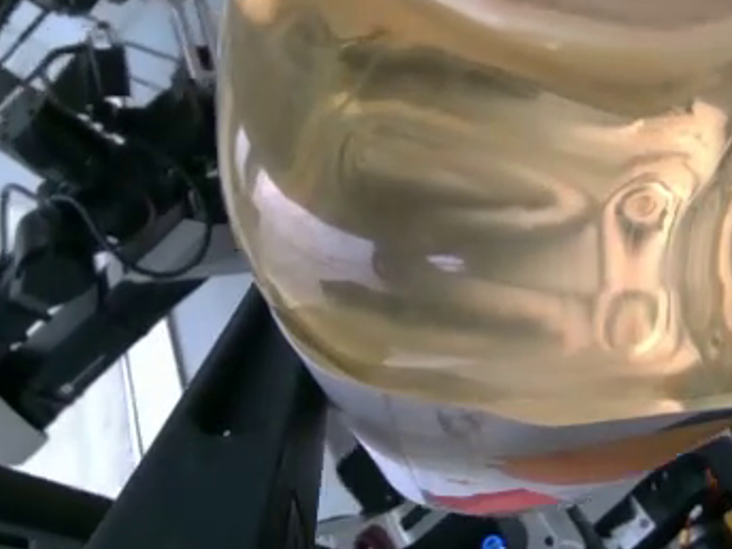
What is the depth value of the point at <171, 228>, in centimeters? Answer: 57.3 cm
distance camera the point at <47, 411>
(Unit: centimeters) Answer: 64.4 cm
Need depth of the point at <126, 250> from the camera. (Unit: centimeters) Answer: 57.4 cm
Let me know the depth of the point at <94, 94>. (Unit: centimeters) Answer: 54.1 cm
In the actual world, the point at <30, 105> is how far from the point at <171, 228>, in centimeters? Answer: 13.0 cm
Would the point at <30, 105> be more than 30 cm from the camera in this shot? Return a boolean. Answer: True
